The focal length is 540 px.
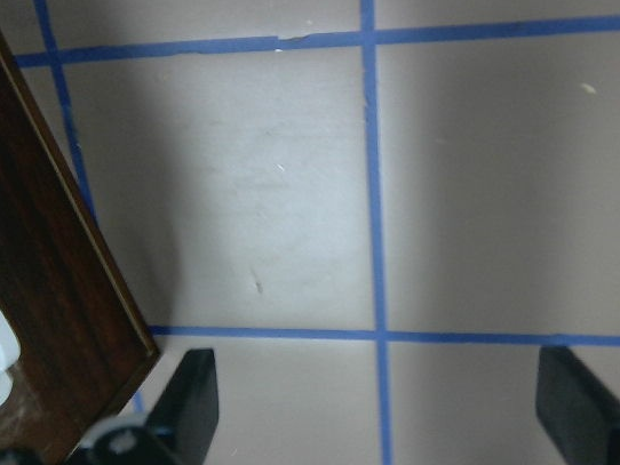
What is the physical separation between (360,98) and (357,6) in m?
0.060

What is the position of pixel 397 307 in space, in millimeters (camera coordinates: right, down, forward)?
(71, 61, 433)

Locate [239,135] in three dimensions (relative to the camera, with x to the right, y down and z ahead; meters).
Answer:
(-0.052, -0.073, 0.401)

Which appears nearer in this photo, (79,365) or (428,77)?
(428,77)

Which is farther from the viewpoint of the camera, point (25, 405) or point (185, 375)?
point (25, 405)

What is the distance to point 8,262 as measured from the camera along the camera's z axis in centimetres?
36.3

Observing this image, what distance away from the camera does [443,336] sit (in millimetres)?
435

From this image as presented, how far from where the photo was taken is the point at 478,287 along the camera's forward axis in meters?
0.413

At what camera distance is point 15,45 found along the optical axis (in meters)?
0.406

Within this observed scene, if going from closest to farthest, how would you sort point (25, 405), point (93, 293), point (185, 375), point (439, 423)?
point (185, 375) < point (25, 405) < point (93, 293) < point (439, 423)

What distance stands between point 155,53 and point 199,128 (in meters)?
0.061

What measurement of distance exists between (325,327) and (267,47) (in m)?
0.228

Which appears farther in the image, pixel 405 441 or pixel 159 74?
pixel 405 441

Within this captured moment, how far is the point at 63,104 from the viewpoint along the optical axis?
1.371 ft

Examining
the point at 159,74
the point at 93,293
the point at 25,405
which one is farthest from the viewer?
the point at 93,293

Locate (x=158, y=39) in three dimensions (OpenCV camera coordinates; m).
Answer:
(-0.108, -0.138, 0.385)

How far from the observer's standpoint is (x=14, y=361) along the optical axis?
318 millimetres

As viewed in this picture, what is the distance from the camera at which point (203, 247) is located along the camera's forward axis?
445 mm

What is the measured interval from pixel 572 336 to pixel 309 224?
0.226m

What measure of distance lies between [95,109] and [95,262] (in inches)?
4.76

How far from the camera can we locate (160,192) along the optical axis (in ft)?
1.419

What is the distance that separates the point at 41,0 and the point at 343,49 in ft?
0.723

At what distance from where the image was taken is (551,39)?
0.336 meters
